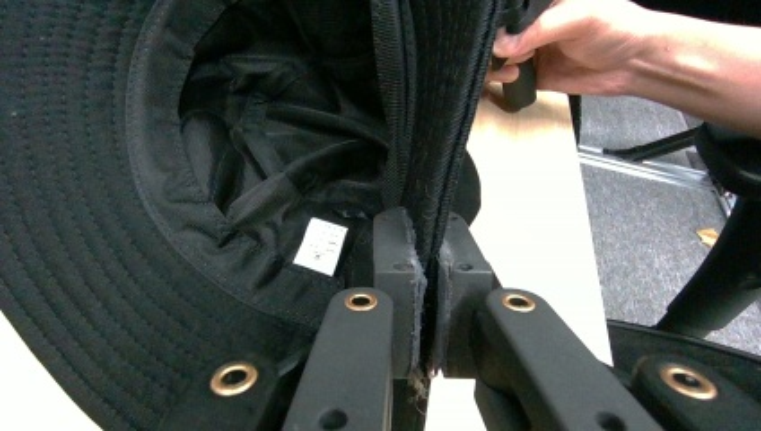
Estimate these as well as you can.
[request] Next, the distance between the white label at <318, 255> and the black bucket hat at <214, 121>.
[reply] 11.1 cm
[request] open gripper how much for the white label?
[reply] 2.1 cm
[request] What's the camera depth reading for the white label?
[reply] 21.0 cm
